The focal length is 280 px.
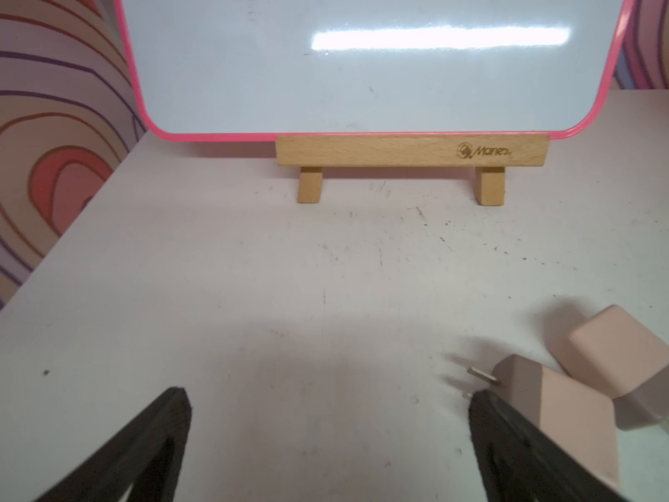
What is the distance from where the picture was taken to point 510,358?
0.522ft

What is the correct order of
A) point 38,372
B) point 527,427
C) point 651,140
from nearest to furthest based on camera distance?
point 527,427, point 38,372, point 651,140

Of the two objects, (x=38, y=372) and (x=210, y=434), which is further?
(x=38, y=372)

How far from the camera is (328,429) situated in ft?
0.501

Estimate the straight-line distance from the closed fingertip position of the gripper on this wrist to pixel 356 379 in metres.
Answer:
0.074

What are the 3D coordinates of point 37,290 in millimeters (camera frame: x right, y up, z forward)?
(-231, -29, 218)

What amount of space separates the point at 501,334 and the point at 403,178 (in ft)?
0.480

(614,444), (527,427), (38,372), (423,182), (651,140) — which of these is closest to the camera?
(527,427)

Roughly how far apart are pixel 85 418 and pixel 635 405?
0.969 ft

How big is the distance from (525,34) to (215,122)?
23.0cm

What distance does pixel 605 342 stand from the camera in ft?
0.512

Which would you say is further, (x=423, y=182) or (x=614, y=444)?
(x=423, y=182)

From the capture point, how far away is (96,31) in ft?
1.026

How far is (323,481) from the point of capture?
0.141 metres

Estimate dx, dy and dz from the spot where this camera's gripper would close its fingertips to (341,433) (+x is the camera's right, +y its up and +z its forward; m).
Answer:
(0.003, -0.042, 0.055)

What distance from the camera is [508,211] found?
232 mm

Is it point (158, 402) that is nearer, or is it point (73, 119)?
point (158, 402)

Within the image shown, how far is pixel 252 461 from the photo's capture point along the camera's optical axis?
0.147 metres

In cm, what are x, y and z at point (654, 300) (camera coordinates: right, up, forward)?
(20.8, -3.0, 18.2)

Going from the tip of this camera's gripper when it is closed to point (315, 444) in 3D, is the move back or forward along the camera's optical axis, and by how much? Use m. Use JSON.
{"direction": "forward", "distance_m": 0.053}

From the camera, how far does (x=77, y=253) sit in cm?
23.8

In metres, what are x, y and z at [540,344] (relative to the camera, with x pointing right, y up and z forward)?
(0.125, -0.053, 0.170)

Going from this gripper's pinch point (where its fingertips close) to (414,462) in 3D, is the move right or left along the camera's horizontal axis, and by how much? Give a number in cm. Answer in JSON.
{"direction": "right", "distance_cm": 4.0}

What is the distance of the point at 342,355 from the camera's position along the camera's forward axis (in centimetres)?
17.4

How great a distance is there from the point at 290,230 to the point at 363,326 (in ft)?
0.318

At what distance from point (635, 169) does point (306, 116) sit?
11.82 inches

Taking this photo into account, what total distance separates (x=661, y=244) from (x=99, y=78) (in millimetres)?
549
